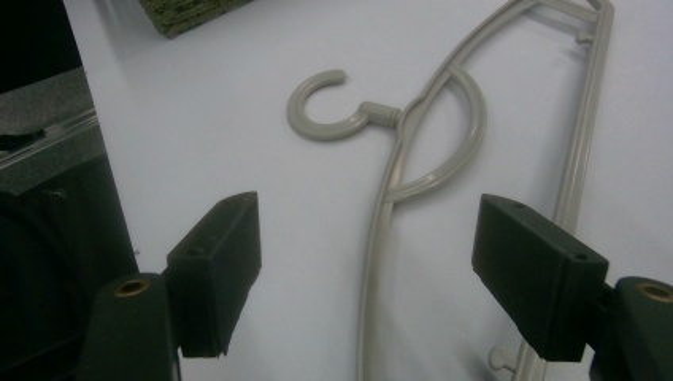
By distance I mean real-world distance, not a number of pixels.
[request] distance from the spot at 411,151 to the spot at 381,224?
[reply] 5.6 centimetres
[request] Camera distance of the spot at 411,151?
[reply] 22.1 centimetres
[request] Please tell me whether the spot at 596,151 or the spot at 562,238 is farther from the camera.
[reply] the spot at 596,151
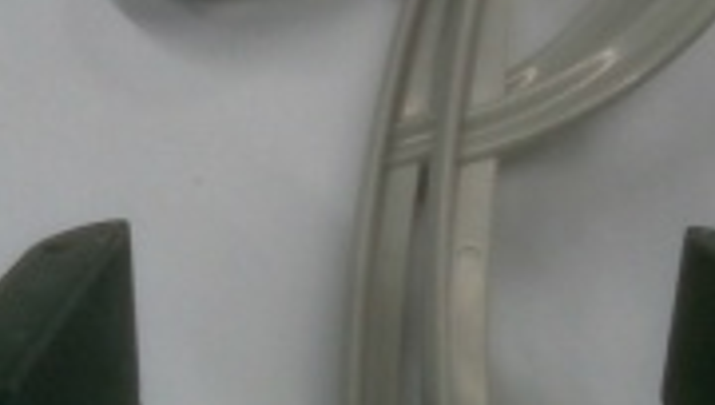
[request] distance from the spot at 303,129 to the spot at 180,85?
[reply] 2.8 centimetres
[request] Camera distance of the spot at 232,121?
[reply] 16.9 centimetres
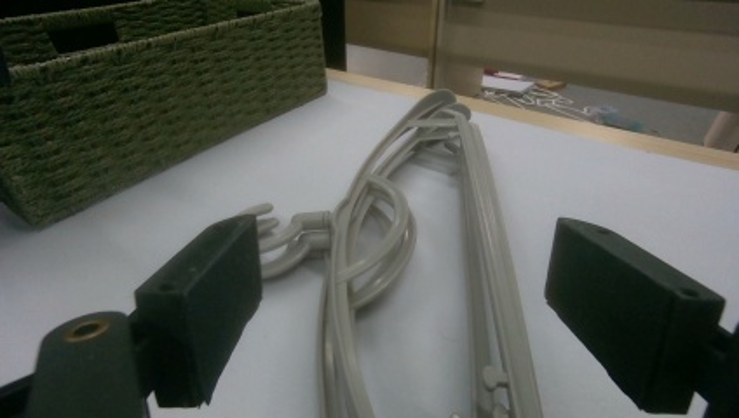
[request] distance from the spot at 480,152 to the spot at 595,26?
[reply] 139.7 centimetres
[request] Camera distance of the spot at 595,26?
[reply] 134.2 centimetres
